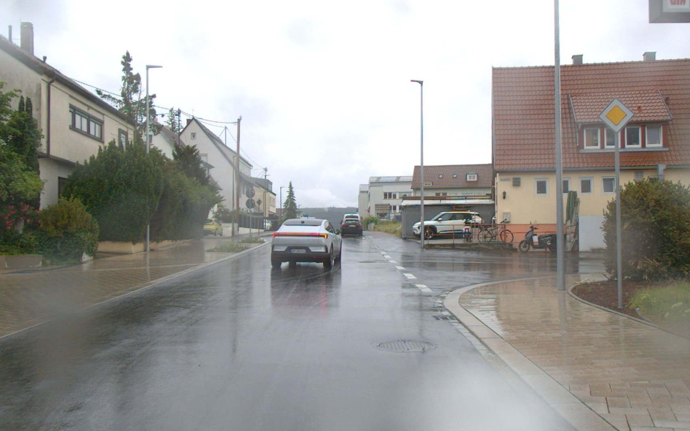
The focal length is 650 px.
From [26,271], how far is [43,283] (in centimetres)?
184

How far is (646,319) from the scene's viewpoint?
29.4ft

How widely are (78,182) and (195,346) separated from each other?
21.5m

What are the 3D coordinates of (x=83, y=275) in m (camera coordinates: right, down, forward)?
(-8.88, 1.95, 22.40)

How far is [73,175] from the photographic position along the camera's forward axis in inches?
1082

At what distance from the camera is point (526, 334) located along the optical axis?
8.45 metres

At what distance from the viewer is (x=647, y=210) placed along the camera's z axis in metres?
14.2

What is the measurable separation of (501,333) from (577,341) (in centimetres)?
109

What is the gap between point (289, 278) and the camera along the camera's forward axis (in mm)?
20515

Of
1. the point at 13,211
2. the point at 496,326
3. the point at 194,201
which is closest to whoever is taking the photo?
the point at 496,326

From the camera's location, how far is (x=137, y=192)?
27.6 m

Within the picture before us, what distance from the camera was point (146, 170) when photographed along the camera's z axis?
91.7ft

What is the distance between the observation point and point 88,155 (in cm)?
3130

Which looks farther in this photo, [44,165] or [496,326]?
[44,165]

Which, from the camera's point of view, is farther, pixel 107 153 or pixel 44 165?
pixel 107 153

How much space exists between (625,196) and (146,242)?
2120 centimetres

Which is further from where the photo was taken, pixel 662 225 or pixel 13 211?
pixel 13 211

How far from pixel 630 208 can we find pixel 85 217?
57.4 ft

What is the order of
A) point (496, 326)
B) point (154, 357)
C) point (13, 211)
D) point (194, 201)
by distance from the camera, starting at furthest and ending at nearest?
1. point (194, 201)
2. point (13, 211)
3. point (496, 326)
4. point (154, 357)

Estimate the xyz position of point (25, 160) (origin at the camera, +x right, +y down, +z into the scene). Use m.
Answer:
(-10.91, -1.80, 22.56)

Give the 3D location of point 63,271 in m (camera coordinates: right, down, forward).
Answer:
(-9.32, 1.77, 21.78)

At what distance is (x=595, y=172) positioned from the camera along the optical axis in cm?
3157

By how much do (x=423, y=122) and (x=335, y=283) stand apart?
14307 millimetres
